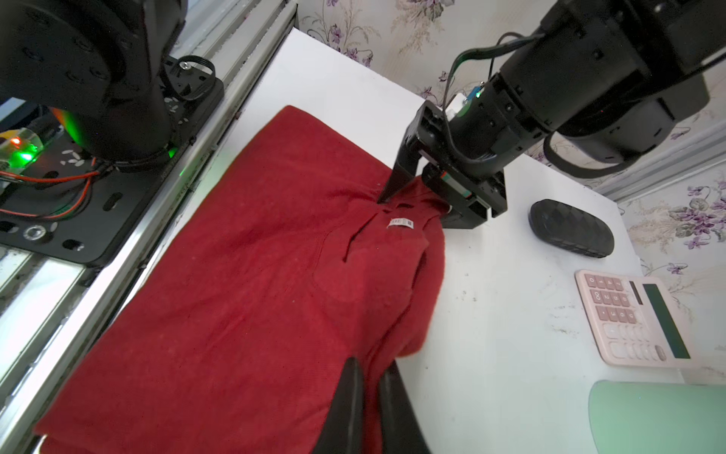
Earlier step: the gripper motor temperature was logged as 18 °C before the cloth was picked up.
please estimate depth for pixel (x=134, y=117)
Along the camera's viewing axis, pixel (x=134, y=117) is 17.3 centimeters out.
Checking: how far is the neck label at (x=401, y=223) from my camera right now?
From the lens, the neck label at (x=401, y=223) is about 22.9 centimeters away.
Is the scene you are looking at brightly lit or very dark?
Brightly lit
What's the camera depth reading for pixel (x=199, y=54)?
The distance between the lens and pixel (x=199, y=54) is 28.3 centimeters.
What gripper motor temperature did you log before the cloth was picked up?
18 °C
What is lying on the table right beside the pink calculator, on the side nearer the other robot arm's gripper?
A black oblong case
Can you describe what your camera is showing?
A black robot arm grips a piece of dark red fabric on a white table, with your own gripper at the bottom edge and a black case, a pink calculator and a pale green object off to the right.
